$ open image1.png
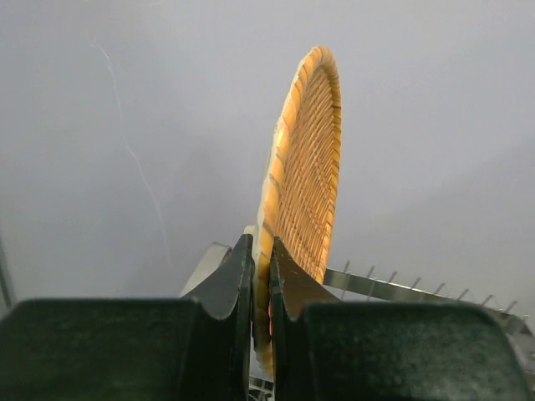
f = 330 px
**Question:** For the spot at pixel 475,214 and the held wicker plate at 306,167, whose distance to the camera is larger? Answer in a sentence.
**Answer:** Ranking the spot at pixel 475,214 and the held wicker plate at 306,167 by depth, the farther comes out as the spot at pixel 475,214.

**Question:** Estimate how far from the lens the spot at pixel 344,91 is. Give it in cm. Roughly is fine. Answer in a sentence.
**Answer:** Measured from the camera, the spot at pixel 344,91 is 38 centimeters away.

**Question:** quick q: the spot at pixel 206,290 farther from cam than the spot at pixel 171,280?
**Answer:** no

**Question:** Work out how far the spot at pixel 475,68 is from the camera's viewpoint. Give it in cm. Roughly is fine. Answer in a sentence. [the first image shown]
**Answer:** In camera coordinates, the spot at pixel 475,68 has a depth of 39 centimeters.

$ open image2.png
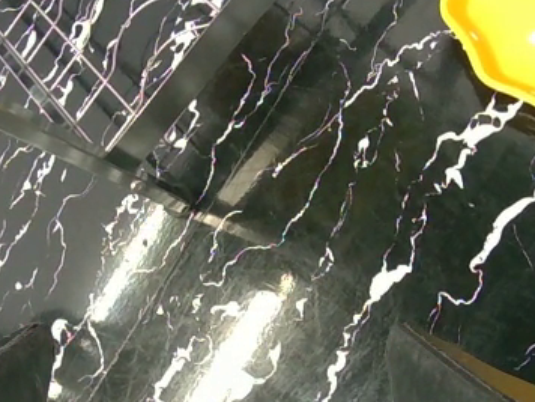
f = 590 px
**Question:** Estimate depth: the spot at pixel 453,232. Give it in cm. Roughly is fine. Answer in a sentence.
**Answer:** The spot at pixel 453,232 has a depth from the camera of 33 centimeters.

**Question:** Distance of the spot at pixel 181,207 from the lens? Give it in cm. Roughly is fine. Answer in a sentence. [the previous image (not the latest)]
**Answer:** In camera coordinates, the spot at pixel 181,207 has a depth of 42 centimeters.

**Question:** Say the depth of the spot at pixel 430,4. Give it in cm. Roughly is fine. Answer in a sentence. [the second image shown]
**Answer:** Looking through the camera, the spot at pixel 430,4 is about 37 centimeters away.

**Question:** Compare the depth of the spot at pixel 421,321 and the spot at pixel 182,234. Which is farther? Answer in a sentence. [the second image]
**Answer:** Between the spot at pixel 421,321 and the spot at pixel 182,234, the one lying at greater depth is the spot at pixel 182,234.

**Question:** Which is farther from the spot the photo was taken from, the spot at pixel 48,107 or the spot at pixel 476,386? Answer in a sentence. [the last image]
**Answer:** Of the spot at pixel 48,107 and the spot at pixel 476,386, the camera is farther from the spot at pixel 48,107.

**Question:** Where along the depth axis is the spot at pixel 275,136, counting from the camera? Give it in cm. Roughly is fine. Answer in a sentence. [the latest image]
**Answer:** The camera sees the spot at pixel 275,136 at a depth of 39 centimeters.

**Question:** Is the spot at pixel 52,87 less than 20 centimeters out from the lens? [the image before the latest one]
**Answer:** no

